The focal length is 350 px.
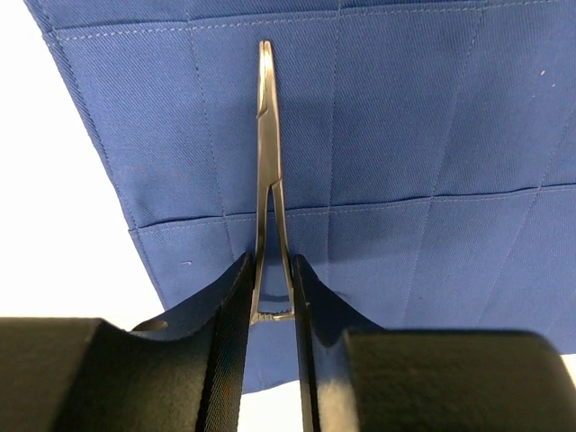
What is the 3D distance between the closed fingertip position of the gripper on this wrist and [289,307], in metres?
0.030

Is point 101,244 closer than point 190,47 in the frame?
No

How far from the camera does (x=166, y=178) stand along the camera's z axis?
0.123 meters

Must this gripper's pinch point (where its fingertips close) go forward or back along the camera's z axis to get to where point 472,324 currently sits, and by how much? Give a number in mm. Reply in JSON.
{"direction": "forward", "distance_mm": 40}

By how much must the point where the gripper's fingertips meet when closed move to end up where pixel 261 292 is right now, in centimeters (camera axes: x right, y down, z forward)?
(-0.5, 1.6, 1.0)

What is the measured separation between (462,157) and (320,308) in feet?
0.262

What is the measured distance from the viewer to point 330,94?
109 millimetres

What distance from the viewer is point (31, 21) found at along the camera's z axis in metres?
0.092

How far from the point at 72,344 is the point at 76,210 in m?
0.112

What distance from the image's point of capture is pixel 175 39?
0.096 metres

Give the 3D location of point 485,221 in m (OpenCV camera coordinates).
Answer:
(0.082, 0.001, 0.145)

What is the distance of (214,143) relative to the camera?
117 mm

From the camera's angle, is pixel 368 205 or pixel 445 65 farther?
pixel 368 205

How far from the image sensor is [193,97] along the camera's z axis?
0.107 meters

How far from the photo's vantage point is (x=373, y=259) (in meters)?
0.154

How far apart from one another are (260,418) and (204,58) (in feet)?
0.782

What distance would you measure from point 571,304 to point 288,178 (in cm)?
17.2

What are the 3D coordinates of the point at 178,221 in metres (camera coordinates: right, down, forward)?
(-0.041, 0.001, 0.135)

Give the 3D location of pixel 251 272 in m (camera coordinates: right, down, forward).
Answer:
(-0.014, 0.021, 0.140)

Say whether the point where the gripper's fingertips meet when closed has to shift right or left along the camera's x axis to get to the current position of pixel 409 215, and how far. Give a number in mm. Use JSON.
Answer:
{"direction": "right", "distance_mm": 55}

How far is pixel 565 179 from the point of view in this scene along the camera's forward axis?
135 millimetres

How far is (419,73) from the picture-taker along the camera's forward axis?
10.7cm

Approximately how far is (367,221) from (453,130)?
45 mm

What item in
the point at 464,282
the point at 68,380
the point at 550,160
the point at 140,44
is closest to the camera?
the point at 68,380

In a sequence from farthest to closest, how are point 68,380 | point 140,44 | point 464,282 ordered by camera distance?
point 464,282 → point 140,44 → point 68,380

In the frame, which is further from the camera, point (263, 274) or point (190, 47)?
point (263, 274)

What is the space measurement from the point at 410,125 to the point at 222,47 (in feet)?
0.212
